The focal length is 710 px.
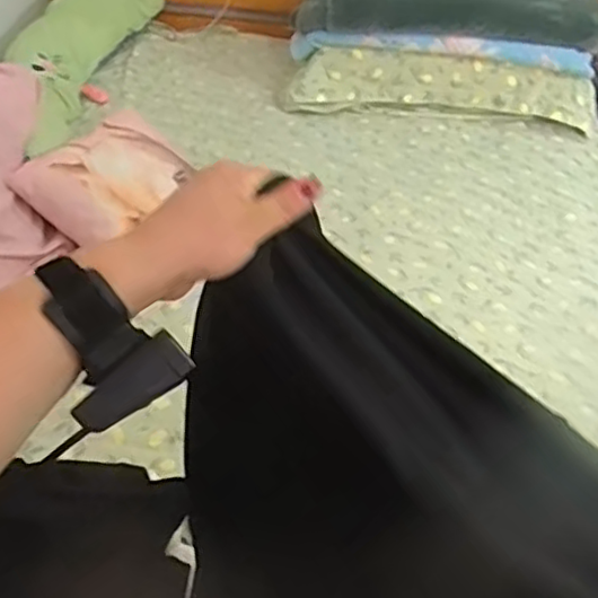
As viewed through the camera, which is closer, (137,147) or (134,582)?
(134,582)

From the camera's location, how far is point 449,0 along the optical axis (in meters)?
1.501

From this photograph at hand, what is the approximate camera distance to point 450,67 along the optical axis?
5.171 feet

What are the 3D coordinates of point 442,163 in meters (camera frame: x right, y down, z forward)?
(0.305, -0.289, 1.520)

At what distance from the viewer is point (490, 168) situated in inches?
59.65

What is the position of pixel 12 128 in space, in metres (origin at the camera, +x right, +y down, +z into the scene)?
(-0.446, -0.267, 1.091)

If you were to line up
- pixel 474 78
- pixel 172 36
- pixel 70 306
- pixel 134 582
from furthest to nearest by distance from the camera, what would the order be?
pixel 172 36 > pixel 474 78 > pixel 134 582 > pixel 70 306

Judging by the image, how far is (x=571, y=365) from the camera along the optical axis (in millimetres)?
1116

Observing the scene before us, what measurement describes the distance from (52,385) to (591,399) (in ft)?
2.905

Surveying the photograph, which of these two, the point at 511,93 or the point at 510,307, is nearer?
the point at 510,307

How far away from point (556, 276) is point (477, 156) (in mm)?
393

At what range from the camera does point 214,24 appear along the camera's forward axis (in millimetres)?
1799

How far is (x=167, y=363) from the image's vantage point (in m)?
0.399

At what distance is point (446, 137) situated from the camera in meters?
1.582

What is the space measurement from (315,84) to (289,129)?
135 mm

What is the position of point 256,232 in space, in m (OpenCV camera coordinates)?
(-0.025, -0.039, 0.417)

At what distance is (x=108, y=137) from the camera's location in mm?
1197

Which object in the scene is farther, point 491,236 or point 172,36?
point 172,36

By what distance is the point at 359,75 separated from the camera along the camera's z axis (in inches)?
62.95

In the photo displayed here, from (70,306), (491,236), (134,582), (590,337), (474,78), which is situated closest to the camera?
(70,306)

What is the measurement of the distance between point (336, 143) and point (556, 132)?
1.661 feet

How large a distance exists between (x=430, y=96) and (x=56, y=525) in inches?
49.71

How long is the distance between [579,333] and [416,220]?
1.168 feet
